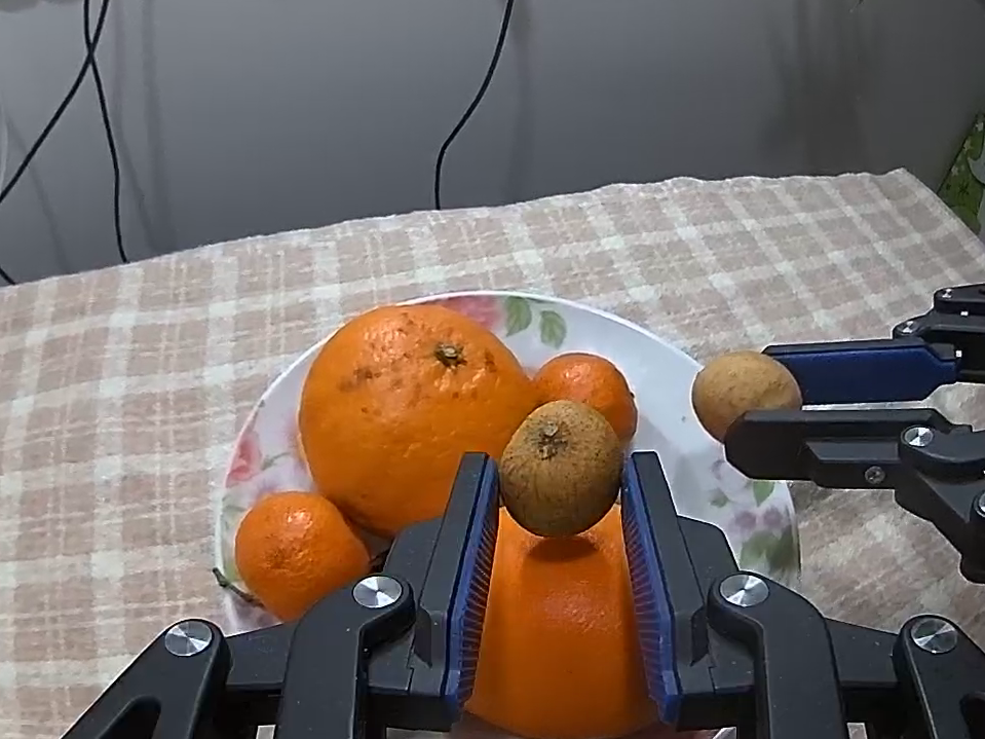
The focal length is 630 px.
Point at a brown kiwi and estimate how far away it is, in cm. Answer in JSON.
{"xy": [563, 458], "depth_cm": 11.7}
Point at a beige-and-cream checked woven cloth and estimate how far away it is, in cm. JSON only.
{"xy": [49, 458], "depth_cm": 18.2}
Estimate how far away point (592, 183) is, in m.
0.557
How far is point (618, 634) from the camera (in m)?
0.124
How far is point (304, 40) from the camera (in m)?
0.368
